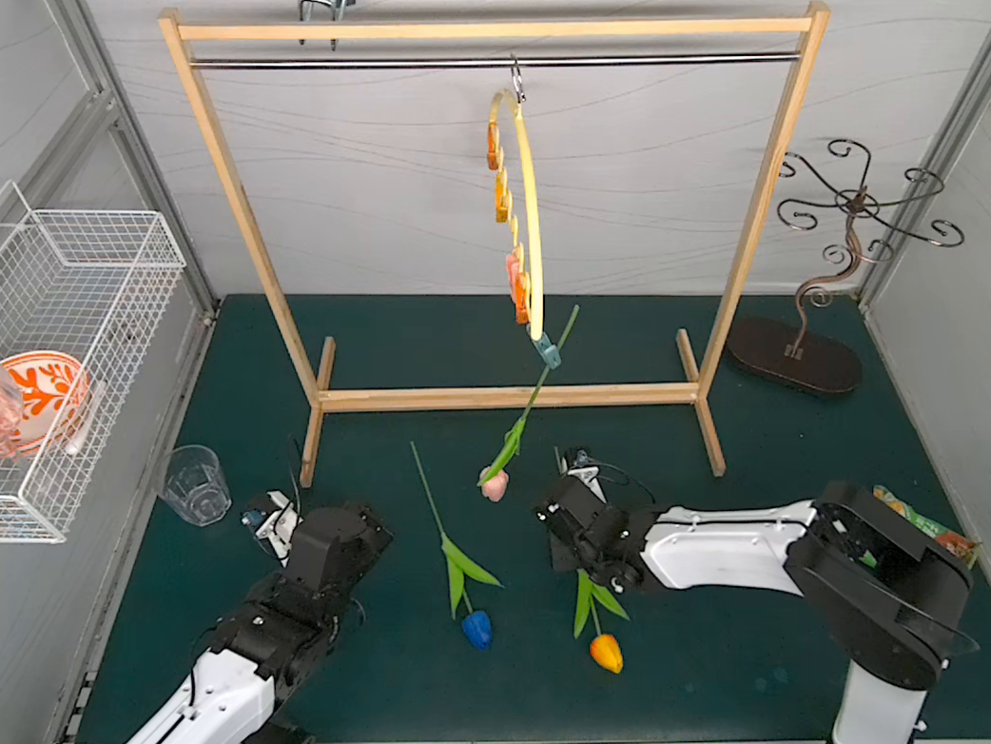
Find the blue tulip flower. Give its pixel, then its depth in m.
(479, 628), 0.839 m
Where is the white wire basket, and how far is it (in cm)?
(68, 305), 78.9 cm
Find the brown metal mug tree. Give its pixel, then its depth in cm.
(763, 347), 114.5 cm
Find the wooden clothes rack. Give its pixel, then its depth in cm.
(694, 395), 108.1 cm
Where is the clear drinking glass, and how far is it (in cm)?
(196, 487), 98.8 cm
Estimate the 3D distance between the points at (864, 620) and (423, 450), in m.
0.669
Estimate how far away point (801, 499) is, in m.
0.553
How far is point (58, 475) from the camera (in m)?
0.606
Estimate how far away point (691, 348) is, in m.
1.146
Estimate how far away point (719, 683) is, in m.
0.829
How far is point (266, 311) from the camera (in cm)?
89.1
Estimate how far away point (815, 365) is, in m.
1.125
